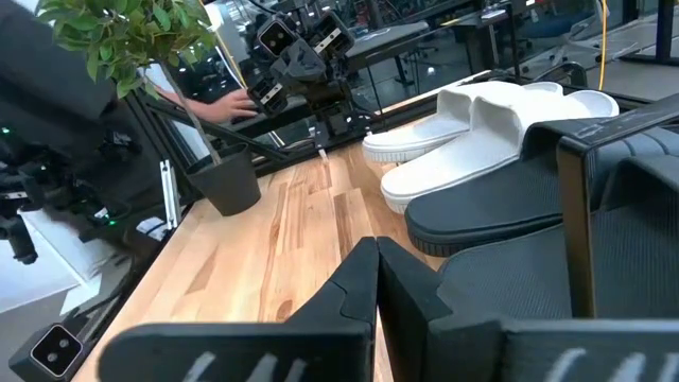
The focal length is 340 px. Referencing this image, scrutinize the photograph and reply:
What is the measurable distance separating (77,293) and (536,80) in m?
3.186

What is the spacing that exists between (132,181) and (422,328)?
3.261 ft

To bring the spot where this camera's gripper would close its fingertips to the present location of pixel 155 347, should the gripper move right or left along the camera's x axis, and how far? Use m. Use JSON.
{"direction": "left", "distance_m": 0.031}

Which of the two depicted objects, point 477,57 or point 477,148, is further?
point 477,57

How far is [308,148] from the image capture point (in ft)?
2.478

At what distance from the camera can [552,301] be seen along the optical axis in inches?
6.93

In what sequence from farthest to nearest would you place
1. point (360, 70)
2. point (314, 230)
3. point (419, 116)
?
1. point (360, 70)
2. point (419, 116)
3. point (314, 230)

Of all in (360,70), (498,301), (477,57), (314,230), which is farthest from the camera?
(477,57)

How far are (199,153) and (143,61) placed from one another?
0.751 feet

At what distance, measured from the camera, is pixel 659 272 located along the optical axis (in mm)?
168

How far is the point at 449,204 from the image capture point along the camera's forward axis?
0.921ft

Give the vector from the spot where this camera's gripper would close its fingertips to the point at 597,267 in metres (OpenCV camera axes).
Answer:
(0.123, 0.022, 0.072)

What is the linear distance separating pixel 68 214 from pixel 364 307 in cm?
95.4

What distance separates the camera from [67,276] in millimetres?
2535

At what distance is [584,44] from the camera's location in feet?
10.785

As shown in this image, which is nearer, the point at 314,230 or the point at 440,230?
the point at 440,230

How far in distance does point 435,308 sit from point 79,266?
3206 millimetres

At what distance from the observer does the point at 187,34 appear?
523mm

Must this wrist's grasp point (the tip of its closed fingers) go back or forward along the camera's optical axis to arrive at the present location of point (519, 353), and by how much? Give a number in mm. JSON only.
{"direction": "back", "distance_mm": 73}

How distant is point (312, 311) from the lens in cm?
6.2

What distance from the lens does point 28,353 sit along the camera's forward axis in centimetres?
35.6

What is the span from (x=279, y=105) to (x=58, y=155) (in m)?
0.544

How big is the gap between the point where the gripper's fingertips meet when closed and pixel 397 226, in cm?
31.1

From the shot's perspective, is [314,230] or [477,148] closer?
[477,148]

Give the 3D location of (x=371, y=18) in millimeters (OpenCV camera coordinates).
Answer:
(112, -754, 1498)

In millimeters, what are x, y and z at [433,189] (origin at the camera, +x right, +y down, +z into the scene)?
(85, -2, 334)

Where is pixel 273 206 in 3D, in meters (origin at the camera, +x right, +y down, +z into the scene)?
(-0.126, 0.025, 0.597)
